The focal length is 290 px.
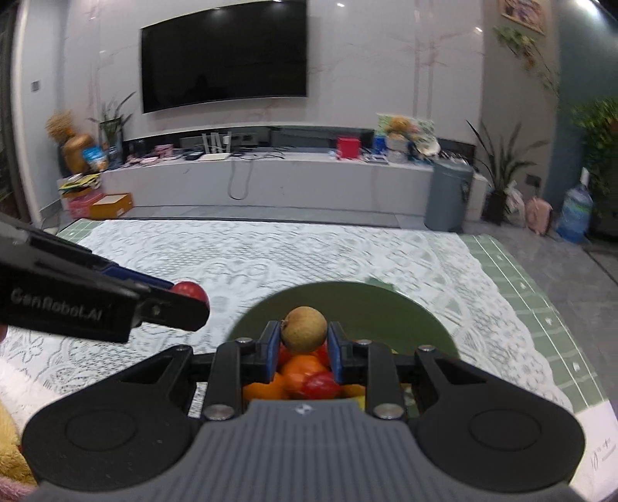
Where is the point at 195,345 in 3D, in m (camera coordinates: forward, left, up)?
(0.322, 0.131, -0.103)

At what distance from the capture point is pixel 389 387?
6.8 cm

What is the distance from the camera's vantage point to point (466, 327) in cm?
34.2

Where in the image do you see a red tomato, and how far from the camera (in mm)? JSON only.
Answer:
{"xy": [321, 386], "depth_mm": 215}

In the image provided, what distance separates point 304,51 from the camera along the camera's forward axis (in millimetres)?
1435

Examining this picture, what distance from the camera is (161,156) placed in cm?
190.9

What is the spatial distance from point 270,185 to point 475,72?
1637mm

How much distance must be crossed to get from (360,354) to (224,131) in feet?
6.696

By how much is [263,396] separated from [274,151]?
1.857 metres

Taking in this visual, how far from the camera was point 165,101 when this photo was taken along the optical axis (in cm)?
164.9

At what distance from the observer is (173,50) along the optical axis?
1.441m

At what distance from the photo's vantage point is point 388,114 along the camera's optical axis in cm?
166.7

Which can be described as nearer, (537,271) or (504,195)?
(537,271)

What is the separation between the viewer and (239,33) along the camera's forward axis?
54.53 inches

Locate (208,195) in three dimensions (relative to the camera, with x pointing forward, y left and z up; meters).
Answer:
(1.808, 0.629, 0.427)

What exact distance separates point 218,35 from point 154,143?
0.993m

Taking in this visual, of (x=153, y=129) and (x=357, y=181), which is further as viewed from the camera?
(x=153, y=129)

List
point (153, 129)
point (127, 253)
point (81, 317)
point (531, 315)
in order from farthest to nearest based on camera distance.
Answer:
point (153, 129) → point (127, 253) → point (531, 315) → point (81, 317)

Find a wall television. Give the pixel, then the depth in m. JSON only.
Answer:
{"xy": [224, 53], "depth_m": 1.463}

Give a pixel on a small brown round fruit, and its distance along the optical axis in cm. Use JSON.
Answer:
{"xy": [303, 329], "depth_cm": 13.6}
